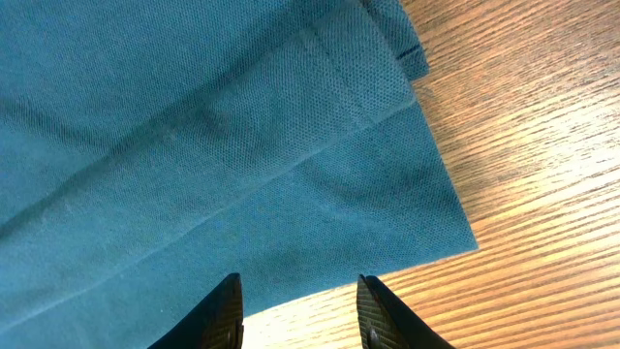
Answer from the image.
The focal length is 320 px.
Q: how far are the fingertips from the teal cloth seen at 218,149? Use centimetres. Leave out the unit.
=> 7.8
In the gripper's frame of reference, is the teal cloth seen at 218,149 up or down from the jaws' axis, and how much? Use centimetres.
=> up by 2.2
